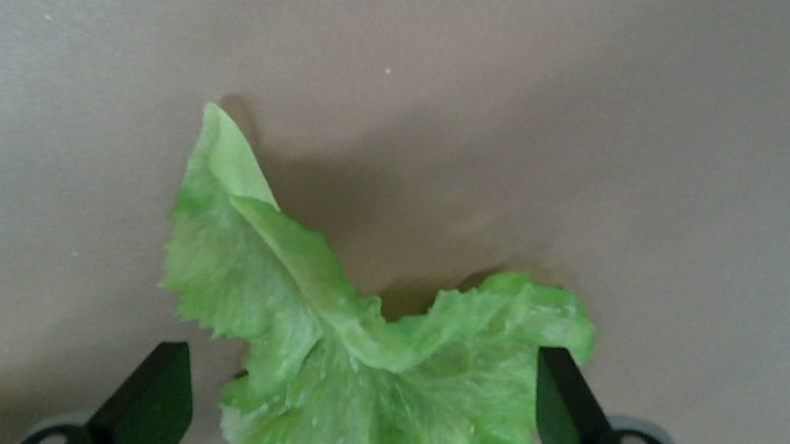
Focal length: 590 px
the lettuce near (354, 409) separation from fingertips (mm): 42
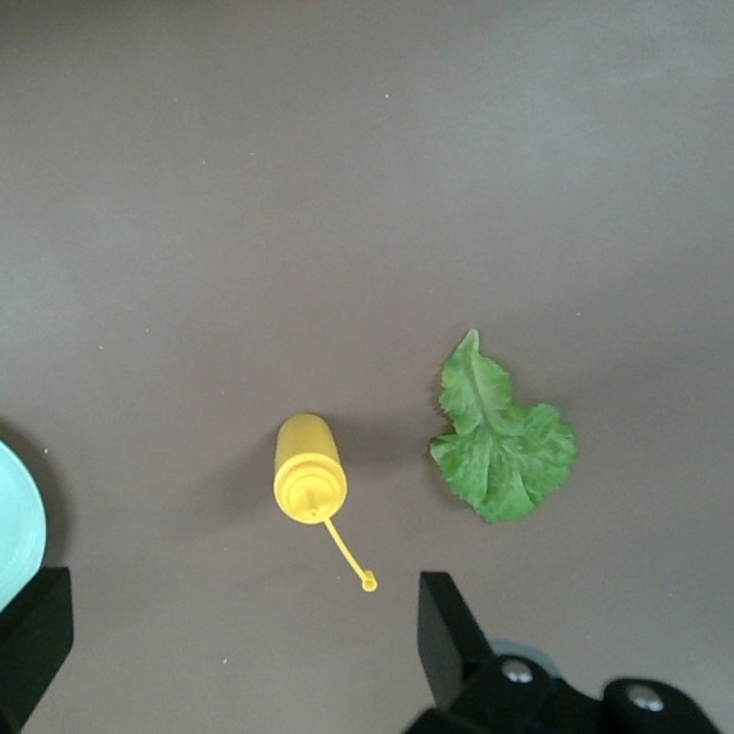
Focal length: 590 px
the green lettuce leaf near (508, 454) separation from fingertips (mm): 409
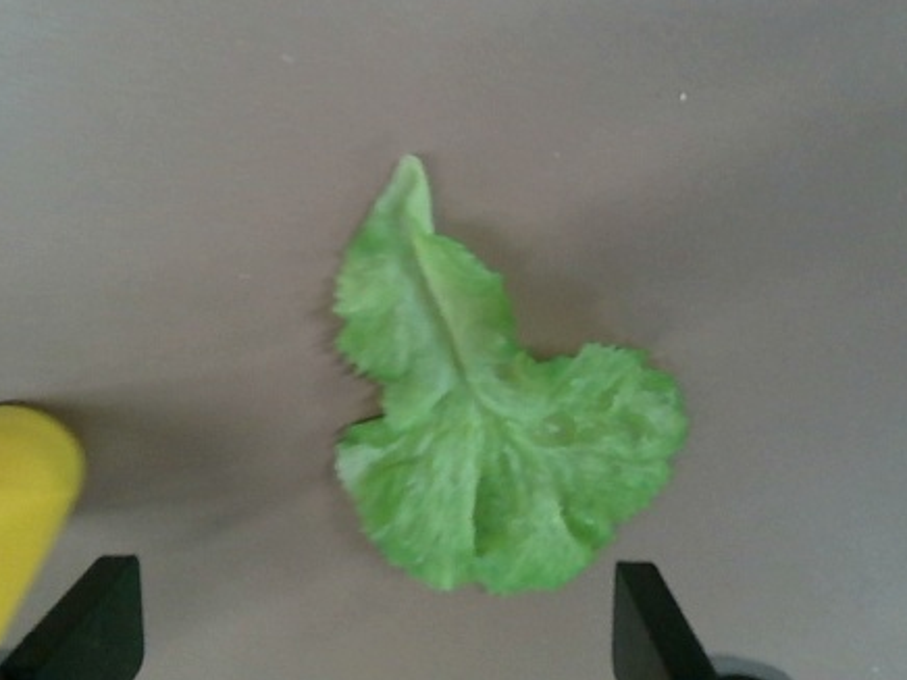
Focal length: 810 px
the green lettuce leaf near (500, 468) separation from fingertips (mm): 134
